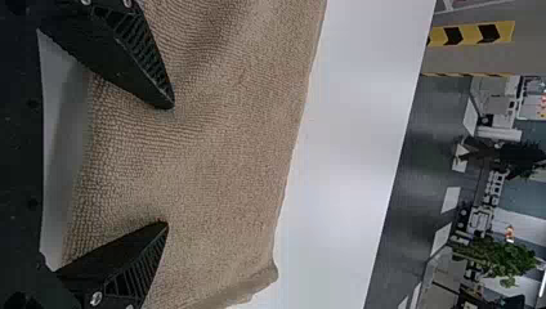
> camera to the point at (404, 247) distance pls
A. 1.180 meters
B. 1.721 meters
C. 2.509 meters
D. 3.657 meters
D
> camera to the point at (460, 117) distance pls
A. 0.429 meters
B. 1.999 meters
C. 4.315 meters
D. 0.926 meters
C
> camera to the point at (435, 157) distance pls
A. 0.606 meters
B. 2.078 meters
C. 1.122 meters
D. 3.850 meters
D
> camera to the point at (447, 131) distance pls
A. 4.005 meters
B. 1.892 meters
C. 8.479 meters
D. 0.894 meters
A
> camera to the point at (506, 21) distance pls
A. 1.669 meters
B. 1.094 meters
A
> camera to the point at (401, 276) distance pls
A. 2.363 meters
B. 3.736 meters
B
